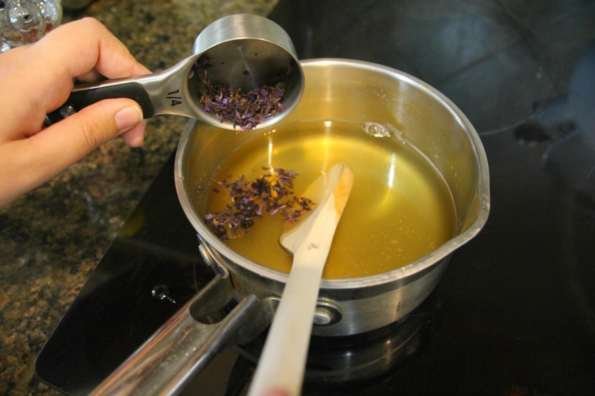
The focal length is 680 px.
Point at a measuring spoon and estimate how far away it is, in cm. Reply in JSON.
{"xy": [228, 65], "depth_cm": 37.6}
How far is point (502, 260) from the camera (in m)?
0.386
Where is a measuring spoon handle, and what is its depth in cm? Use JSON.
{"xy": [139, 91], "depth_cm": 34.7}
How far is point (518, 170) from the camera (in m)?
0.427
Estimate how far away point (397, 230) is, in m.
0.414
